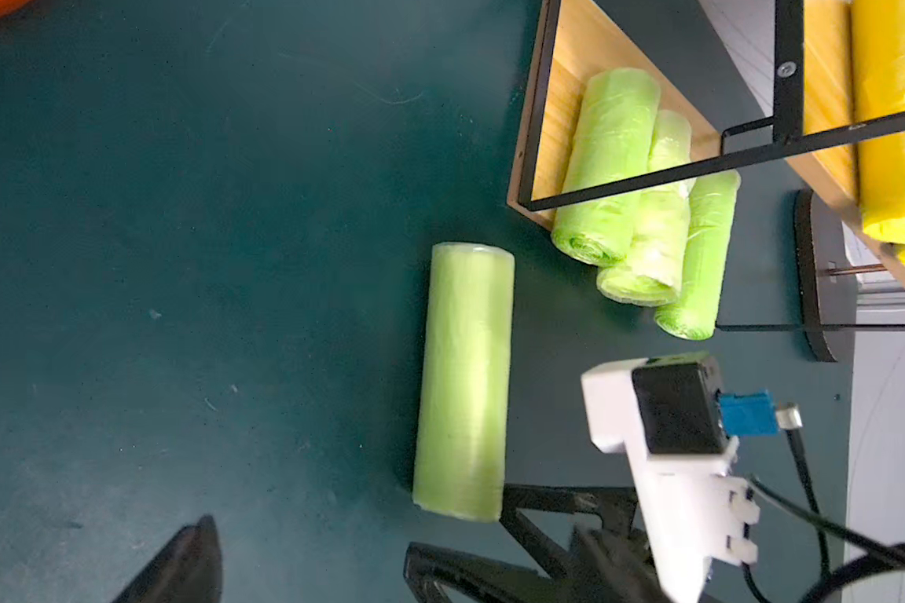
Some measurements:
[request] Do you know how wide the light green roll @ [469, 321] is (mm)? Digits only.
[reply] 47
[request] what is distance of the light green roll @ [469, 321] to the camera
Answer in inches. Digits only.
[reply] 11.4
